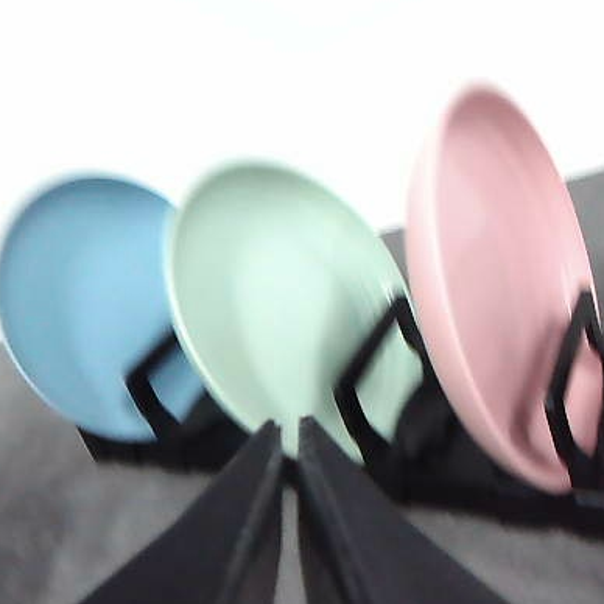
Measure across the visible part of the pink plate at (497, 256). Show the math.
True size ~ 18.8 cm
Edges: (459, 97), (549, 491)
Size in the image = sqrt((549 - 459)**2 + (491 - 97)**2) = 404 px
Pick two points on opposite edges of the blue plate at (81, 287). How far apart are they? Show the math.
True size ~ 18.6 cm
Edges: (81, 426), (84, 177)
Size in the image = sqrt((84 - 81)**2 + (426 - 177)**2) = 249 px
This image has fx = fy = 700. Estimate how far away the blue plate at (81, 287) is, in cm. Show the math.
Depth = focal length * true size / size in the image = 700 * 18.6 / 249 = 52.3 cm
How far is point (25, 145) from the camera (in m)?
0.753
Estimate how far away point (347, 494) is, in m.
0.088
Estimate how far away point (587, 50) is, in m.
0.678
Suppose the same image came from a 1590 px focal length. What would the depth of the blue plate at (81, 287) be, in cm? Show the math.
Depth = focal length * true size / size in the image = 1590 * 18.6 / 249 = 118.8 cm
